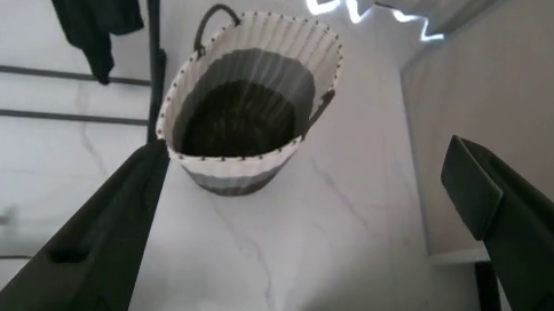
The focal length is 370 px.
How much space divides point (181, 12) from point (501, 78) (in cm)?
111.2

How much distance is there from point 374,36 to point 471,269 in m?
1.01

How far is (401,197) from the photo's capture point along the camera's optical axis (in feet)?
4.51

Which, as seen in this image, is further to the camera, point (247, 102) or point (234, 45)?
point (247, 102)

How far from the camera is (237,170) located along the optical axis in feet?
2.77

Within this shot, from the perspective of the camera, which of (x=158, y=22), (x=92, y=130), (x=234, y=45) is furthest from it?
(x=92, y=130)

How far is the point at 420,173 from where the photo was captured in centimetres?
140.2

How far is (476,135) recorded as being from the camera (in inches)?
47.07

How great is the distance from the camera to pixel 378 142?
1428mm

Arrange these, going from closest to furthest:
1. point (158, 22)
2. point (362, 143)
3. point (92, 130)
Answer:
point (158, 22) → point (92, 130) → point (362, 143)

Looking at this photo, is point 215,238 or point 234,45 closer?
point 234,45

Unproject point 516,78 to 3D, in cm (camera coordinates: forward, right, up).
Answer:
(111.1, 72.8, 23.5)

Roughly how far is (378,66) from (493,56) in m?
0.46

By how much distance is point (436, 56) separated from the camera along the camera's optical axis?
4.646ft

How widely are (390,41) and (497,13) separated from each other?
0.47m

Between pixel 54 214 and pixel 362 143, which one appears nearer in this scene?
pixel 54 214

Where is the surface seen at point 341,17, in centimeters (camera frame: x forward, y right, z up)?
(156.5, 27.4, 58.3)

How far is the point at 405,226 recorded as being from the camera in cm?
133.8

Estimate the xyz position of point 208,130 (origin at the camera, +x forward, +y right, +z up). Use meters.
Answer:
(1.228, -0.225, 0.081)

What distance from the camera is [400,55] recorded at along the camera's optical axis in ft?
5.28

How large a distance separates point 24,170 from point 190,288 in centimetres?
58.4

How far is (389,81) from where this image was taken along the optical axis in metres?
1.54

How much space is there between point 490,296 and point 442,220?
31.8 cm
